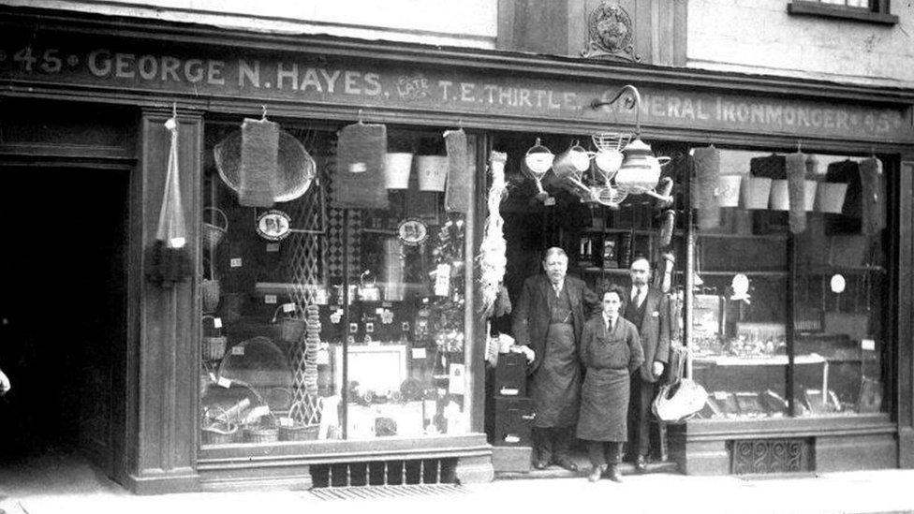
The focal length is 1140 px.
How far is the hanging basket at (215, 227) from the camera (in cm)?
1043.0
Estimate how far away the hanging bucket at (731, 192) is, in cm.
1242.2
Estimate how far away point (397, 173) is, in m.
11.055
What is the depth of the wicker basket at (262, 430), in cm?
1057.0
